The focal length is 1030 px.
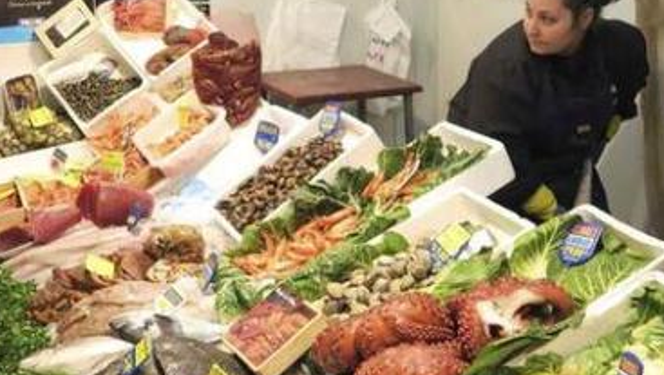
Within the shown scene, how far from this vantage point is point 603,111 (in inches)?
159

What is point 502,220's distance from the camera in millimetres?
3010

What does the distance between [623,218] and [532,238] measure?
2.77m

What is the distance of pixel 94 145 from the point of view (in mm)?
4604

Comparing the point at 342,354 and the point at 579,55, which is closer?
the point at 342,354

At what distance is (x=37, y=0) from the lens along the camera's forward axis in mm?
5746

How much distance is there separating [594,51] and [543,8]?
39 cm

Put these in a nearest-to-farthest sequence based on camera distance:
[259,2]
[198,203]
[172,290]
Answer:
[172,290], [198,203], [259,2]

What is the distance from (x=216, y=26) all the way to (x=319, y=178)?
8.85 feet

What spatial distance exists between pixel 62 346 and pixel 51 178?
1.67m

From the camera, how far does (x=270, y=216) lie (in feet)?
11.4

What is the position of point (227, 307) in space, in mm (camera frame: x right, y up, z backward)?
(-294, -330, -2861)

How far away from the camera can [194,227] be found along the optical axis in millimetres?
3500

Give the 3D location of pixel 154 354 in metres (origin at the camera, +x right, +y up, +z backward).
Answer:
(-0.43, -0.40, -2.49)

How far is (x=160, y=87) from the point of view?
4922 mm

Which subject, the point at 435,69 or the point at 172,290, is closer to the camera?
the point at 172,290

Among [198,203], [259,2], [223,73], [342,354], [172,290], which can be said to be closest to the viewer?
[342,354]

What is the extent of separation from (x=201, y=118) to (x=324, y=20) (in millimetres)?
2297

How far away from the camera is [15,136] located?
5004 mm

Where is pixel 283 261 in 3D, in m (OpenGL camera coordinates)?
(-0.15, -0.23, -3.18)

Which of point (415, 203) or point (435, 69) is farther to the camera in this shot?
point (435, 69)

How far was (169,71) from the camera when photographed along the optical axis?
4929 millimetres

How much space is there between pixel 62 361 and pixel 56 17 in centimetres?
345
